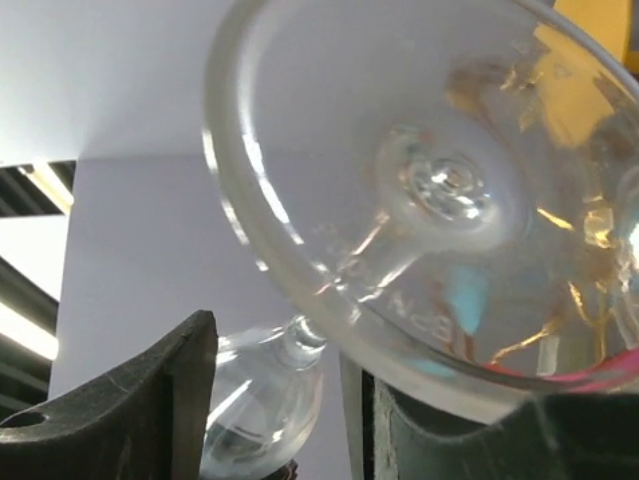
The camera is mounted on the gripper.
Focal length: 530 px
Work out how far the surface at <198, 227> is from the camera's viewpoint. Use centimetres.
88.8
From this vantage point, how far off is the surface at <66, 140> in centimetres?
86.6
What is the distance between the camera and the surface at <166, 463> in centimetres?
9.7
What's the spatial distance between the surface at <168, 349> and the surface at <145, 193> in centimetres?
84.2
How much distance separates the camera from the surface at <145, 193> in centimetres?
90.8
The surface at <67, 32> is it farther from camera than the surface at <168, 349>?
Yep.
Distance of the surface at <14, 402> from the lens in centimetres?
279.0
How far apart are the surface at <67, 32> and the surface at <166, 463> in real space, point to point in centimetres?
69.5
